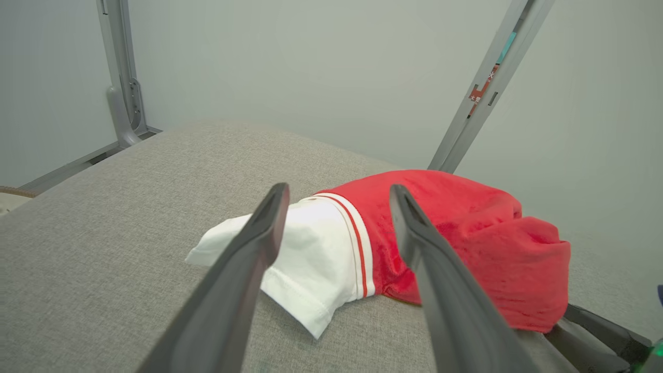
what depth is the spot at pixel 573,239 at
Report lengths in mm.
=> Depth: 375mm.
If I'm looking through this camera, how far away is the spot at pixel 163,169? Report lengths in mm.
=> Approximately 298mm.
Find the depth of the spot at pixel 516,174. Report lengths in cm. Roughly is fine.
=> I'd estimate 70cm.
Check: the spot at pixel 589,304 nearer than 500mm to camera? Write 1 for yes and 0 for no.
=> 1
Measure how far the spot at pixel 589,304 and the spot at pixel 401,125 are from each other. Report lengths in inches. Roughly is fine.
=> Just about 21in.
